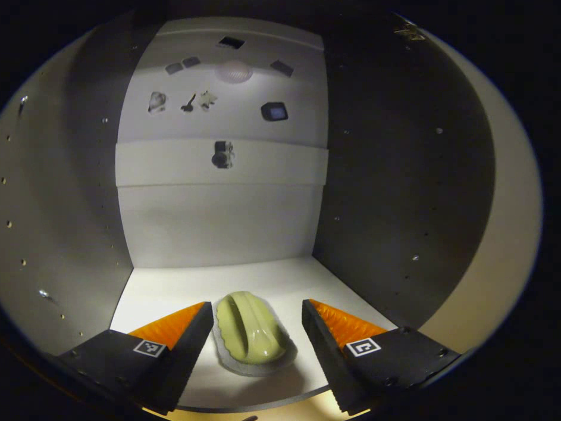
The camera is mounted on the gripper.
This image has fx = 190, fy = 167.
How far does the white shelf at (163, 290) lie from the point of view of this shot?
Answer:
0.239 m
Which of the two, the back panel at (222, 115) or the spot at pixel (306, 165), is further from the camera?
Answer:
the spot at pixel (306, 165)
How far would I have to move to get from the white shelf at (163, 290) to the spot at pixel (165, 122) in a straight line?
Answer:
0.308 m
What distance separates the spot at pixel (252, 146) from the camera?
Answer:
0.295 m
